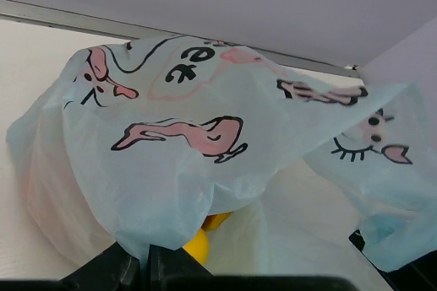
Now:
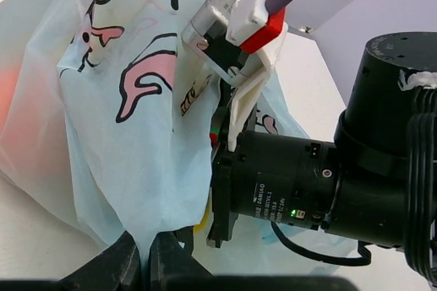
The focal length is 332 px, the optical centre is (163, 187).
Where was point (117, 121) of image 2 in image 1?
moved
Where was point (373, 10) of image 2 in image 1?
[428, 49]
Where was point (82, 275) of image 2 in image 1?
on the gripper
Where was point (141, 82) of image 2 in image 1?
moved
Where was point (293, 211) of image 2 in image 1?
out of view
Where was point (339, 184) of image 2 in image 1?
out of view
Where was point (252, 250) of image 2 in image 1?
out of view
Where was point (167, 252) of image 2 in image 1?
on the gripper
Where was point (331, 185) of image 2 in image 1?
out of view
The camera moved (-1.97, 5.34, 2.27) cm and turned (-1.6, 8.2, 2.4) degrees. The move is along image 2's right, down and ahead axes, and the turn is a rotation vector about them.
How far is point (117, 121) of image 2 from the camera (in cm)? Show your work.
In image 1: it moved, so can't triangulate
Depth: about 13.0 cm
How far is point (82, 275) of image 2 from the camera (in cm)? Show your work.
In image 1: it moves with the camera, so can't triangulate
Depth: about 8.7 cm
